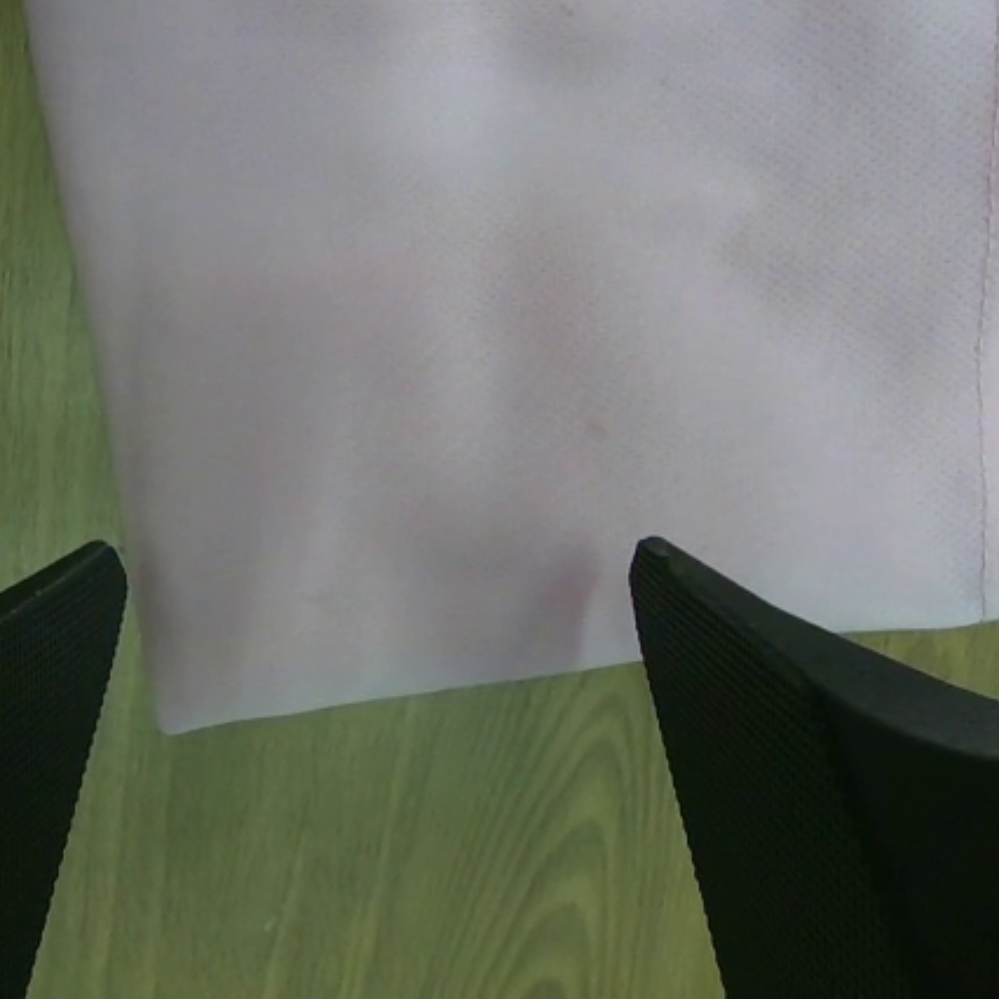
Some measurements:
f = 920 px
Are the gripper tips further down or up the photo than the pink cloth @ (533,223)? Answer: In the photo, the gripper tips appear further down.
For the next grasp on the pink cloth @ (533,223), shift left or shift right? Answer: That's right.
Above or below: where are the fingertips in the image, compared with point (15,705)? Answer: In the image, the fingertips are above point (15,705).
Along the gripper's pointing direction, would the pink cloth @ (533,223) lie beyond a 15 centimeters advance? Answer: No
